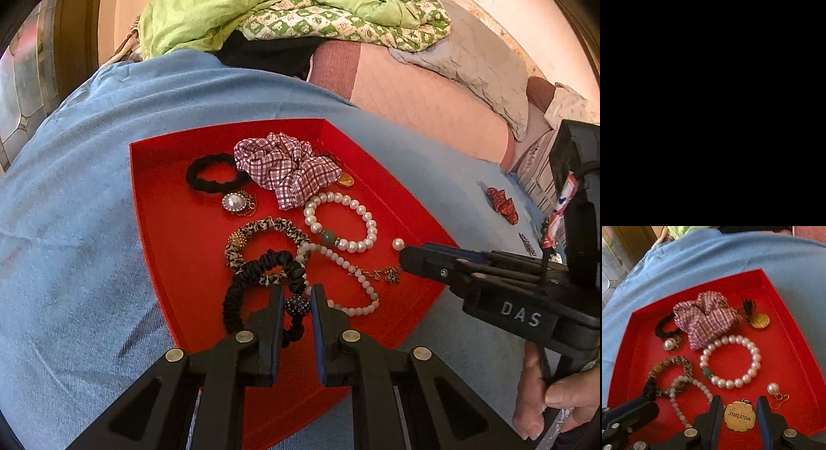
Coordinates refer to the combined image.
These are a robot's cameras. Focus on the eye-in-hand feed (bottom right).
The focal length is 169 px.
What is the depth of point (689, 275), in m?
0.323
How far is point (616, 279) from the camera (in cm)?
69.9
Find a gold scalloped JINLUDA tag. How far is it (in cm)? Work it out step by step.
Position in the image: (740, 416)
Edge pixels: (725, 423), (754, 409)
Span in the image = sqrt((754 - 725)**2 + (423 - 409)**2) = 32 px
Physical span ~ 2.2 cm
Distance from the camera = focal length * physical span / span in the image = 169 * 2.2 / 32 = 11.6 cm
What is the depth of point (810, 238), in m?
0.365
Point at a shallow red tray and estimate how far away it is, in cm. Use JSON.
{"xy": [810, 359], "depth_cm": 14.6}
